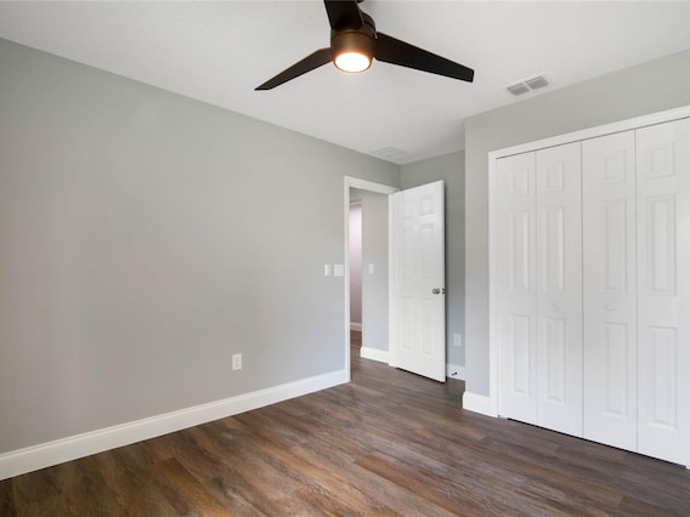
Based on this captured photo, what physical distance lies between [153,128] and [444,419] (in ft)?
10.1

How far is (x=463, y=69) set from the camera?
1.80 metres

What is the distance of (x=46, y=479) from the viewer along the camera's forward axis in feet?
6.83

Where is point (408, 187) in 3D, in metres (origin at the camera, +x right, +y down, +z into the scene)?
(0.80, -0.89, 4.48)

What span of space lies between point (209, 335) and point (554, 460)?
99.8 inches

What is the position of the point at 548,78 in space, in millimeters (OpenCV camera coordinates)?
(1388, -1228, 2407)

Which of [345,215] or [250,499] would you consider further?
[345,215]

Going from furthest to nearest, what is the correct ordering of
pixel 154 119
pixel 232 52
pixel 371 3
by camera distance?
pixel 154 119 → pixel 232 52 → pixel 371 3

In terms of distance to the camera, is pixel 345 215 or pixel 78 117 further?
pixel 345 215

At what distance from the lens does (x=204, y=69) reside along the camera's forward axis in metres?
2.42

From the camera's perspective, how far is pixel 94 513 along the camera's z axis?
1.80 metres

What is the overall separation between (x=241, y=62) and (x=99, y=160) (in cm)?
113

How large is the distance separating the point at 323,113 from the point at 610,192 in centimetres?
221

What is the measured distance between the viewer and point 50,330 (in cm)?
225

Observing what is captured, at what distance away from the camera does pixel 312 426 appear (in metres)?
2.73

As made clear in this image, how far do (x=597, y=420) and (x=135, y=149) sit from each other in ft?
12.0

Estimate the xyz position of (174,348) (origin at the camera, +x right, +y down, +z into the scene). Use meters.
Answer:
(-1.24, 0.66, 2.70)

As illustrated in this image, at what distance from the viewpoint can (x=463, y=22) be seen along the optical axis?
1888mm

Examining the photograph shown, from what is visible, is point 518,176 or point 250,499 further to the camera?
point 518,176

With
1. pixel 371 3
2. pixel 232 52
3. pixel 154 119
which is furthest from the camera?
pixel 154 119

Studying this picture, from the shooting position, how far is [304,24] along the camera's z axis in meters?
1.94

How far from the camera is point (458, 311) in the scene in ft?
12.9

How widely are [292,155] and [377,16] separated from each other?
1.73m
